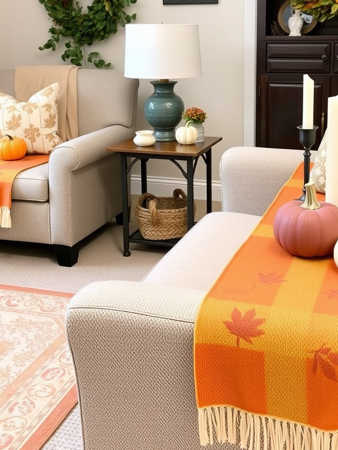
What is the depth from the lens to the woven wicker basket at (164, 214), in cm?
320.7
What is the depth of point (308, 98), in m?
1.64
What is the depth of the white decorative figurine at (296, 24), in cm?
357.0
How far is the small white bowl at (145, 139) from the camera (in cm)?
321.5
